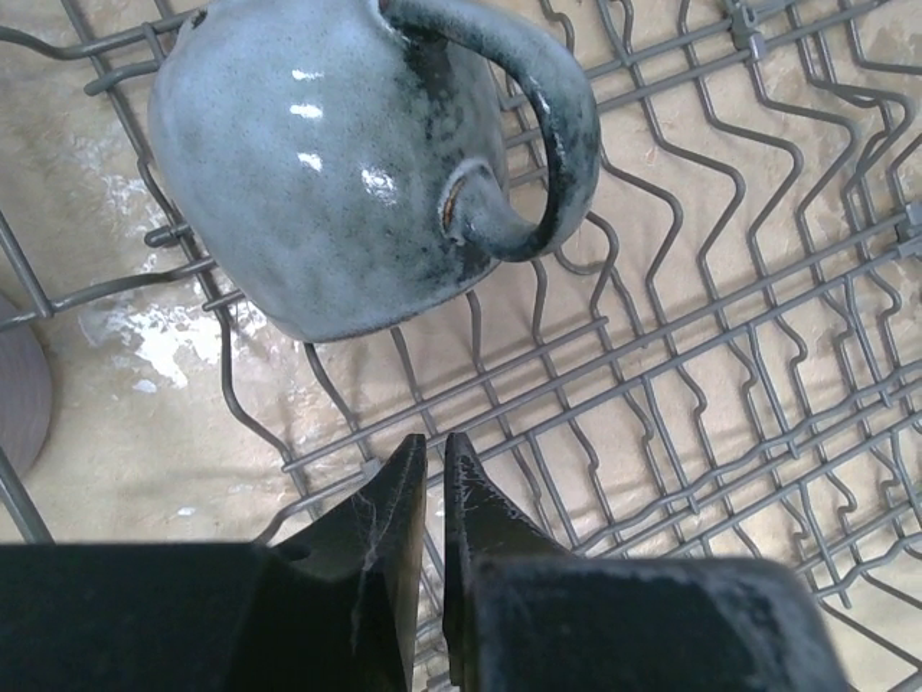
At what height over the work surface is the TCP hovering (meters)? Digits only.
0.091
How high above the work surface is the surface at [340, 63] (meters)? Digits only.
0.108
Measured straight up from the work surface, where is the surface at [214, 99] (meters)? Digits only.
0.100
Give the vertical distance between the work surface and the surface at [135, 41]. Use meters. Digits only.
0.000
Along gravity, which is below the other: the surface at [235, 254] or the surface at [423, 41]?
surface at [235, 254]
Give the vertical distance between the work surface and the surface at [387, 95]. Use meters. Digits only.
0.107
